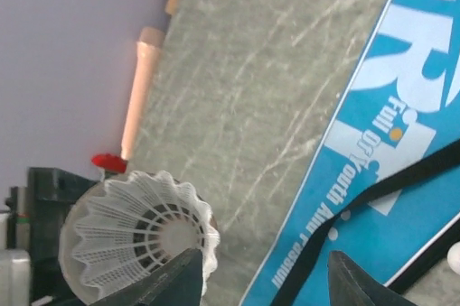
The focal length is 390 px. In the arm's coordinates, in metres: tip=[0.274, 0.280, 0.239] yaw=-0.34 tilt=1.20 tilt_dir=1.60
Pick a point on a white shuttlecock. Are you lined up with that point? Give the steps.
White shuttlecock: pixel (139, 219)
Going straight down, the gripper lands at: (454, 268)
Error right in the picture ≈ -0.057 m
Error up in the picture ≈ 0.017 m
Picture right, in the arm's axes = (cos(yaw), sin(yaw)) = (cos(-0.34), sin(-0.34)) = (0.943, -0.333)
Picture up, in the arm's axes = (-sin(yaw), cos(yaw)) = (0.333, 0.943)
Move = error right * picture right + error up * picture up = -0.057 * (0.943, -0.333) + 0.017 * (0.333, 0.943) = (-0.048, 0.035) m
Target = tip + move = (0.274, 0.280) + (-0.048, 0.035) = (0.226, 0.315) m
Length of the move = sqrt((-0.048)^2 + 0.035^2) = 0.059 m
Lined up (within 0.02 m)? 0.059 >= 0.02, so no
